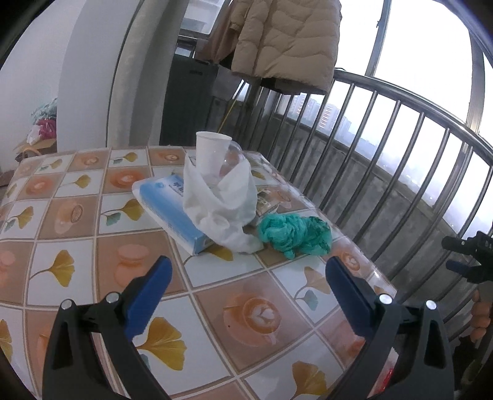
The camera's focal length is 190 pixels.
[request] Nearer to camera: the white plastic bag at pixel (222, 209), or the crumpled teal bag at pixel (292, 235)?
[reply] white plastic bag
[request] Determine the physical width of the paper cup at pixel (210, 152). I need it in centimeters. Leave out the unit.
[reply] 6.2
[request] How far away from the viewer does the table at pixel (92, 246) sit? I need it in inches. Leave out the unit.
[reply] 7.2
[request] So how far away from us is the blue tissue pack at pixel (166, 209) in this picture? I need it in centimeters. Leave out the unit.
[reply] 23.9
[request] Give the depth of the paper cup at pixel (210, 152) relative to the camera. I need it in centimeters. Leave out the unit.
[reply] 36.4
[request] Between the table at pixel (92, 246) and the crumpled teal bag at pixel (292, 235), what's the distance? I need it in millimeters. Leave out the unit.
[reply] 272
